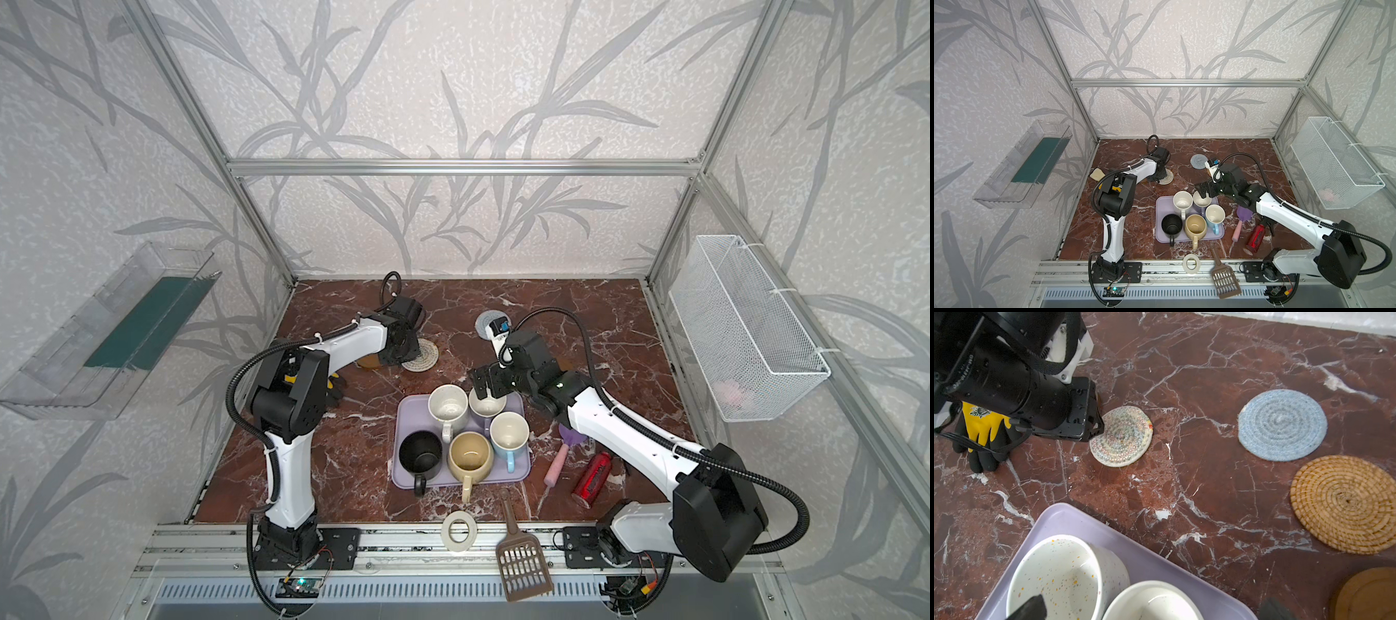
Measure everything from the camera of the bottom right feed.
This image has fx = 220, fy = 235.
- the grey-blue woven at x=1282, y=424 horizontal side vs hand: right
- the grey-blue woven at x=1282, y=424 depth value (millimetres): 290
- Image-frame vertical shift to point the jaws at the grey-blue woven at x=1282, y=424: up
